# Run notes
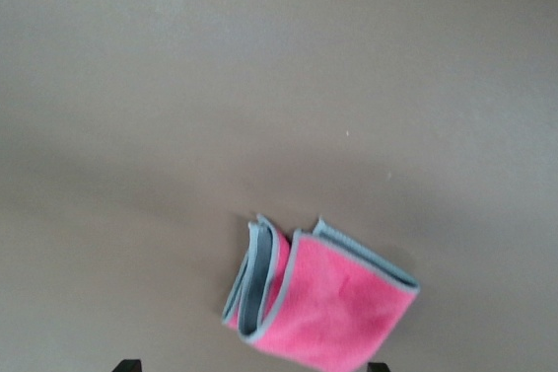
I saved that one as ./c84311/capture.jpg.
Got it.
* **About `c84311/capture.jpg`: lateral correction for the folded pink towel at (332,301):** Right.
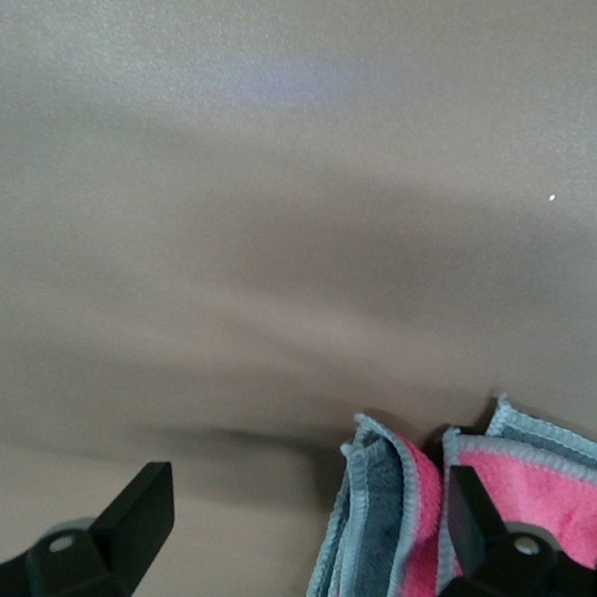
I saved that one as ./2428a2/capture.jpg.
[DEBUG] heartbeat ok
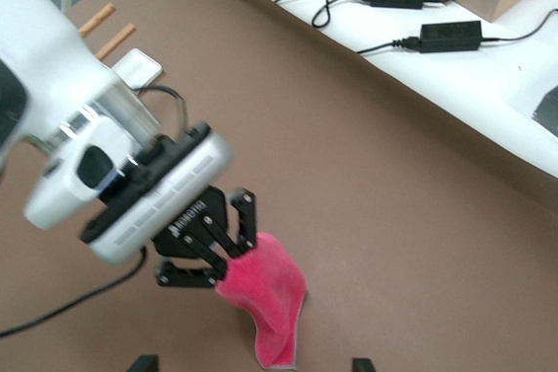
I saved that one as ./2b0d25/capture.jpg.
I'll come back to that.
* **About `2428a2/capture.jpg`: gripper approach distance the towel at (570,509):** 2.0 cm.
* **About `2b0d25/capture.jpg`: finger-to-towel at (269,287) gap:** 27.9 cm.
